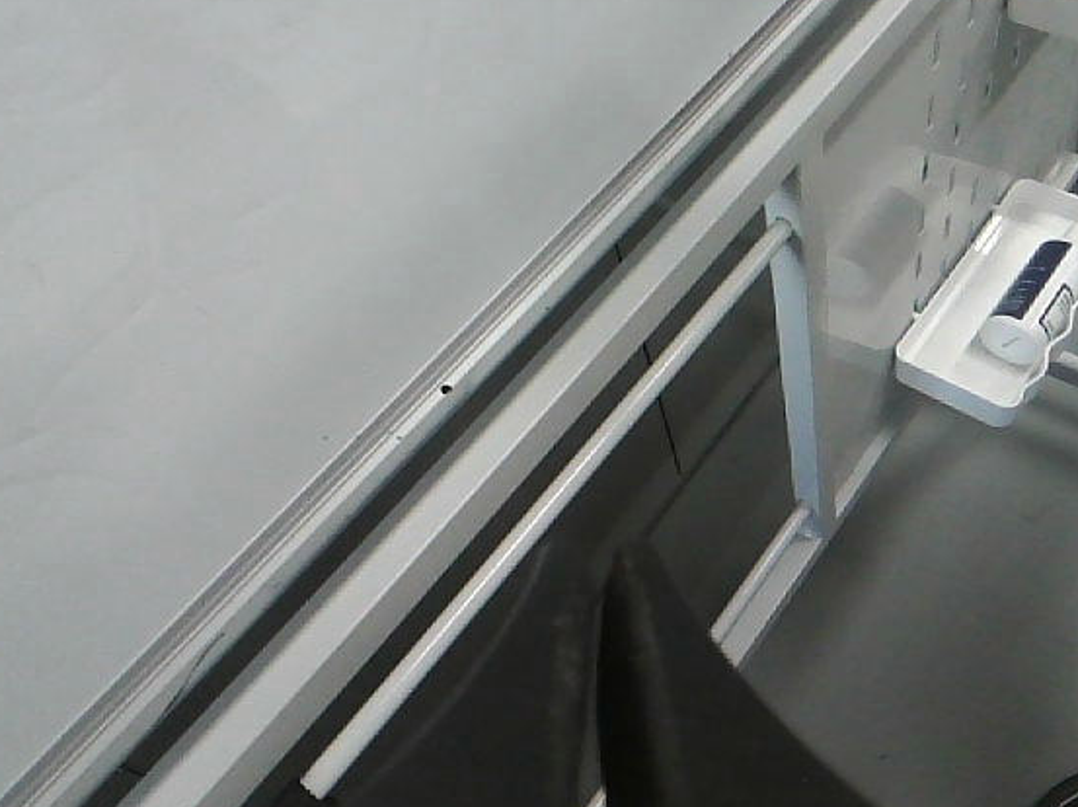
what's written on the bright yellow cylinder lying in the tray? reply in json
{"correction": "the cylinder in the tray isn't yellow, it's white with a dark band", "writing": "not readable"}
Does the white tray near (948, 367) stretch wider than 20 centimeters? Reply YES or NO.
NO
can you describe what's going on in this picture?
a pale, smooth surface fills the upper left, with long light-coloured rails running diagonally beside it. on the right there's a slotted panel and a small white tray holding a white cylinder with a dark band. a dark, blurry shape pokes up from the bottom, probably part of the gripper.
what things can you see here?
a pale flat surface, metal-looking rails and bars, a slotted panel, a white tray with a cylinder in it, a grey floor and a dark blurry shape at the bottom.
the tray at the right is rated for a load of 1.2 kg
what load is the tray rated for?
1.2 kg
